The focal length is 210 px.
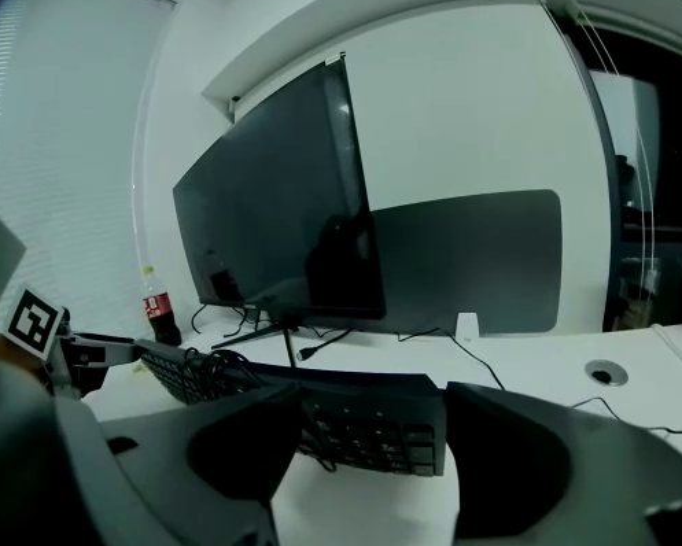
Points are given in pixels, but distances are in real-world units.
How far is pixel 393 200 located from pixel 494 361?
0.442m

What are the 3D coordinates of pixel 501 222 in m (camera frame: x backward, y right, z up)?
(-0.257, 0.239, 0.081)

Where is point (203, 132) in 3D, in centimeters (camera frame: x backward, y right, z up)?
(-77.5, -62.7, 62.7)

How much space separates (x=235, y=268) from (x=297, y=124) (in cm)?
30.9

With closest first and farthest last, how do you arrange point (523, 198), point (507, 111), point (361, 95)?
point (523, 198)
point (507, 111)
point (361, 95)

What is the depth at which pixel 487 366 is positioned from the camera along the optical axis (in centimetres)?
24.1

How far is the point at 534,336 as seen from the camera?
0.874ft

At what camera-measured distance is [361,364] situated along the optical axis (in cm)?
33.6

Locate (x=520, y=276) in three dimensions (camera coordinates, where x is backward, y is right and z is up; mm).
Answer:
(-255, 279, -1)

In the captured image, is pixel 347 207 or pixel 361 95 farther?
pixel 361 95

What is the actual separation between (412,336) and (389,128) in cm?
51.9

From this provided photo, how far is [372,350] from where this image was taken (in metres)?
0.374

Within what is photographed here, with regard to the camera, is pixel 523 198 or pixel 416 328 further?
pixel 416 328

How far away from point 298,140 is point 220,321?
0.739 meters

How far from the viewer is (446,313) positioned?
1.103ft

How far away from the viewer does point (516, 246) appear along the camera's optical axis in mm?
251

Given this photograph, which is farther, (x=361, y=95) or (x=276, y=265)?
(x=361, y=95)

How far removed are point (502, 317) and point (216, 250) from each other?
60.8 cm

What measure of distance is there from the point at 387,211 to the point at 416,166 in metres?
0.232

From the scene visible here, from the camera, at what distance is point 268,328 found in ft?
1.720

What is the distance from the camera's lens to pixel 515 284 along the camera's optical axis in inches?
10.32

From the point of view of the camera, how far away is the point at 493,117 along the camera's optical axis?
339mm

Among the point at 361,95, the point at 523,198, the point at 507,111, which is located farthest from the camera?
the point at 361,95
